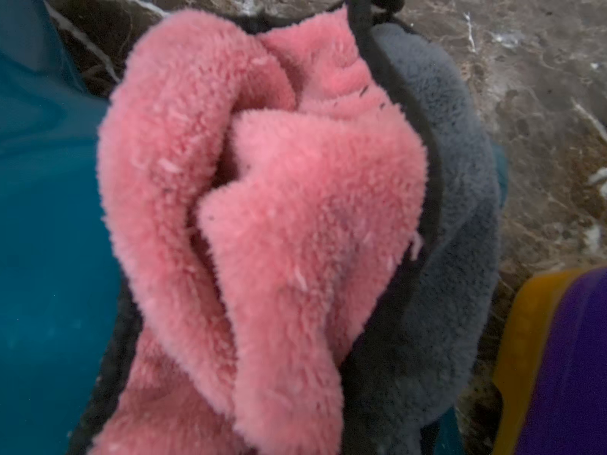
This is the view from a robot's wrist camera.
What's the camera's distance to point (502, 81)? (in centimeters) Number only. 14.5
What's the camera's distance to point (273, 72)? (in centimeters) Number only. 6.6
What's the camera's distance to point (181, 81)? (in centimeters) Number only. 5.7
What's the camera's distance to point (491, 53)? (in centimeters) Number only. 14.7
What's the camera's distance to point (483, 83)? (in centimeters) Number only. 14.5
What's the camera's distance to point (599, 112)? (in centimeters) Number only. 14.1
